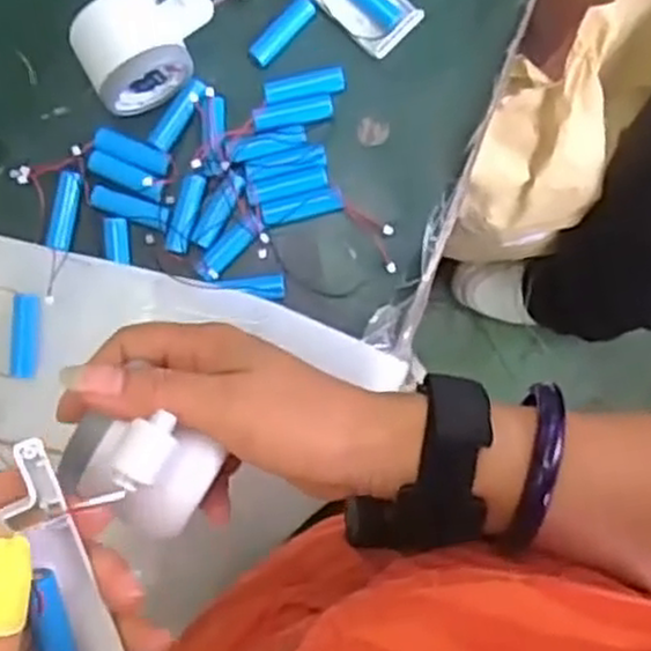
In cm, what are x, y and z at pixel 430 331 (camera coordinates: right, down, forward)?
(15.1, 0.8, 123.8)

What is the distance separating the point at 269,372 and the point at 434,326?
0.927 m

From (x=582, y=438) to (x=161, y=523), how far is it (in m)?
0.165

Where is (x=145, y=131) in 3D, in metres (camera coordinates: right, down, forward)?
(-0.112, -0.120, 0.520)

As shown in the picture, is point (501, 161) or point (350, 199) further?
point (501, 161)

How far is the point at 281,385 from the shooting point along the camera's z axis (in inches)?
12.72

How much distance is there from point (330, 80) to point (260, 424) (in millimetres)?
276

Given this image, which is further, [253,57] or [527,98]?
[527,98]

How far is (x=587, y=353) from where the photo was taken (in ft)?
3.977

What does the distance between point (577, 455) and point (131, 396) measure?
17.1 centimetres

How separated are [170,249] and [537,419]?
0.876 feet

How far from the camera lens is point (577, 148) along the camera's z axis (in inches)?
27.56

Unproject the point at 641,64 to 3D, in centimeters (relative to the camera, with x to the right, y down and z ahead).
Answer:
(28.8, -23.9, 78.8)

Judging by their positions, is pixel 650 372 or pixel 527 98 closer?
pixel 527 98

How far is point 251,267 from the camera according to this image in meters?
0.514

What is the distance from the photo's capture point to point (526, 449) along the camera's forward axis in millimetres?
329

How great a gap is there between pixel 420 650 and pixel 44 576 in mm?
130

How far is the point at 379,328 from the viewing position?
1.685 feet

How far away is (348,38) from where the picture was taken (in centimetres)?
52.4

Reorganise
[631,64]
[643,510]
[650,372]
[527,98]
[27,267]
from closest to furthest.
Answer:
[643,510], [27,267], [527,98], [631,64], [650,372]

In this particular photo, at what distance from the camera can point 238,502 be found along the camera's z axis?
1.709ft

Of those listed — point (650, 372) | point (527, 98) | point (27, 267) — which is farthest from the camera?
point (650, 372)

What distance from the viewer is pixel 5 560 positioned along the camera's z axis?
25.1 centimetres
